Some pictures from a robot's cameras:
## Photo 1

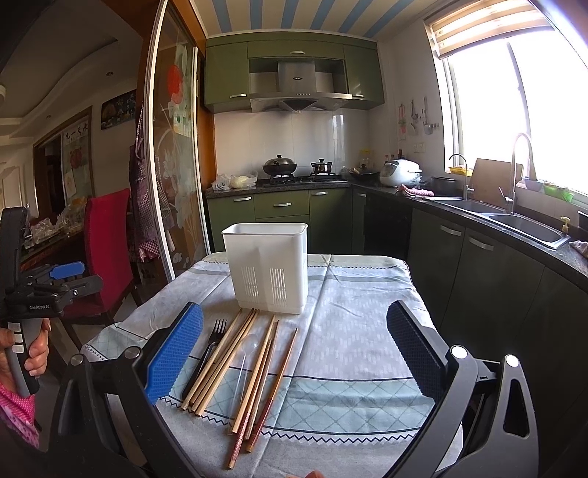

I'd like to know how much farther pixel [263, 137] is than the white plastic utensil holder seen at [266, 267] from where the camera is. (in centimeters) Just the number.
179.3
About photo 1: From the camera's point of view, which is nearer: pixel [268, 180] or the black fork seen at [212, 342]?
black fork seen at [212, 342]
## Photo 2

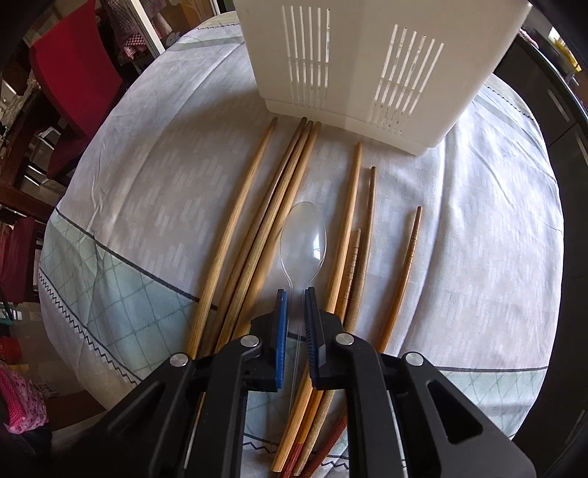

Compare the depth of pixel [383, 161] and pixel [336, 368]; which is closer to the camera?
pixel [336, 368]
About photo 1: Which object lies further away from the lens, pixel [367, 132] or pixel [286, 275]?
pixel [367, 132]
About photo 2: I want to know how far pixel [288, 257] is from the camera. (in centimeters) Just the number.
13.3
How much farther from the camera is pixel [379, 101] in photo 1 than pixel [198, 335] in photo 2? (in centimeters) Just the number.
168.8
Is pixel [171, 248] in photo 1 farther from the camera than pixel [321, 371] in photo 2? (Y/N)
Y
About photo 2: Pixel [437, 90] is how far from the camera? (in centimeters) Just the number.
7.8
